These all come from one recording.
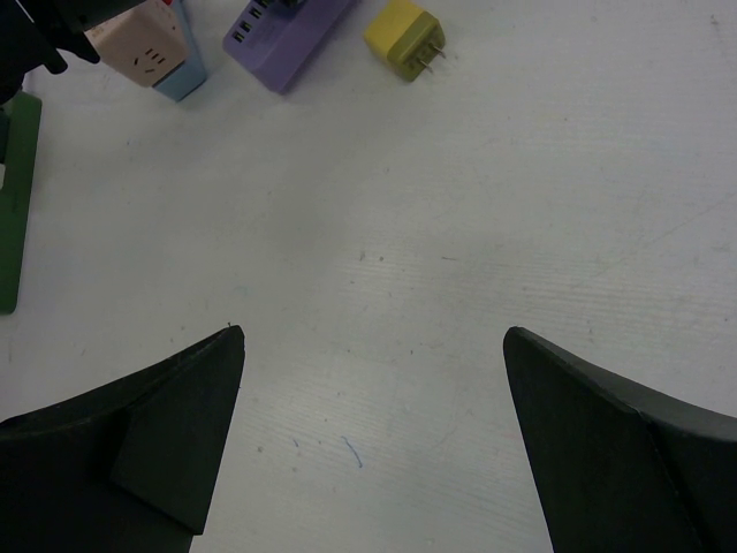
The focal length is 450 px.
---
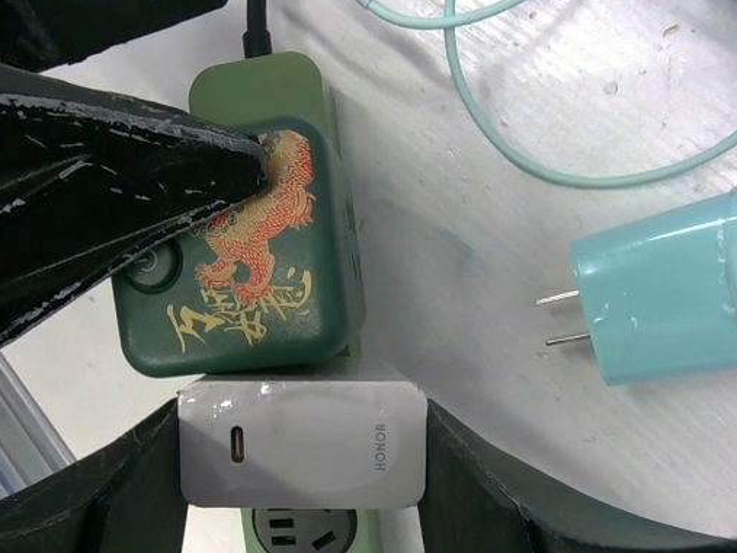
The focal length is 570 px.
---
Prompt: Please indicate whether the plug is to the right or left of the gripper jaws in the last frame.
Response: right

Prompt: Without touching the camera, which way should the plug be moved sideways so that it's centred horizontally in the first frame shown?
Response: right

